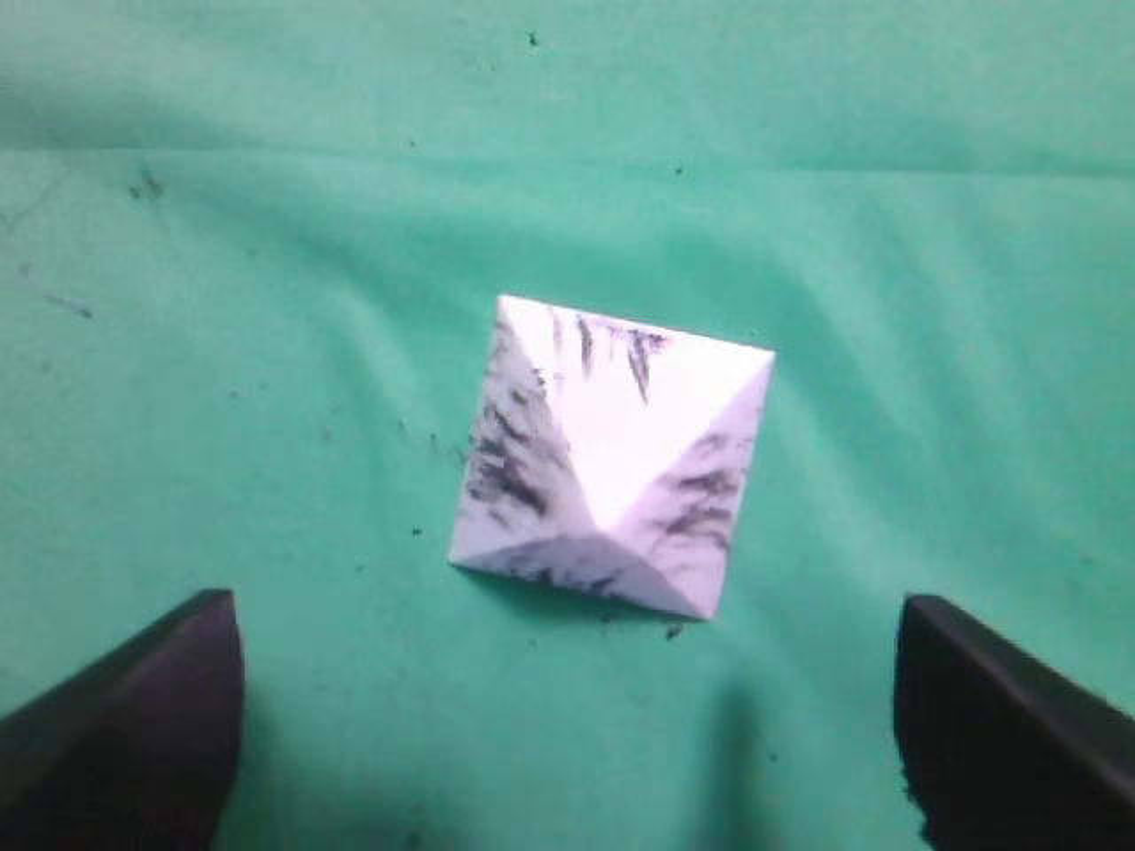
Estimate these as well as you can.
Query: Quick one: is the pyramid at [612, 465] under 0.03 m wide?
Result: No
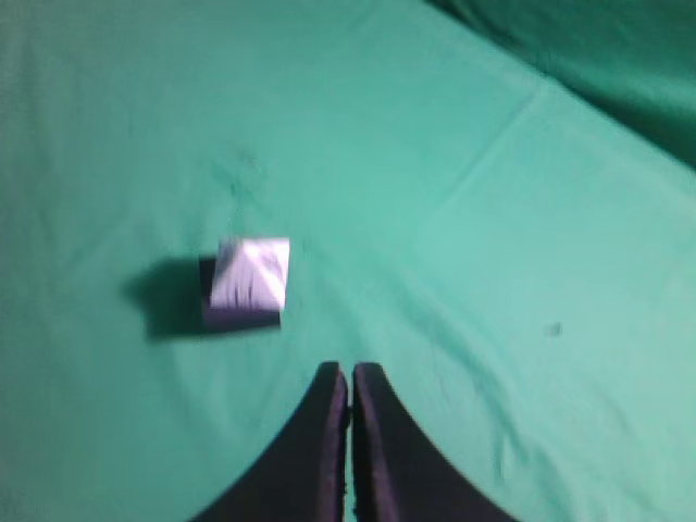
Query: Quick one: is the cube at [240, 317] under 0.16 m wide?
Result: Yes
